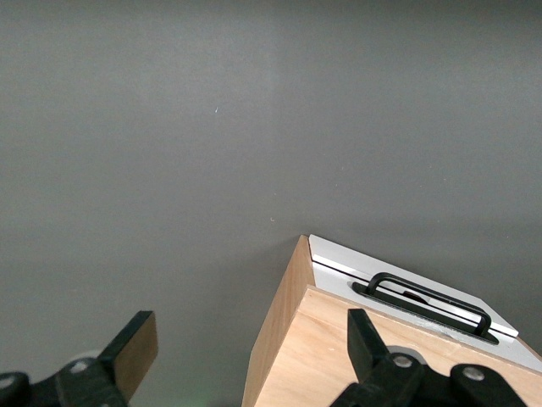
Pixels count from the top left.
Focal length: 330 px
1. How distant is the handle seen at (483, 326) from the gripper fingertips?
39.1 cm
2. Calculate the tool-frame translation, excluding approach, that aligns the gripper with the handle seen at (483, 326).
right: 28.1 cm, down: 11.4 cm
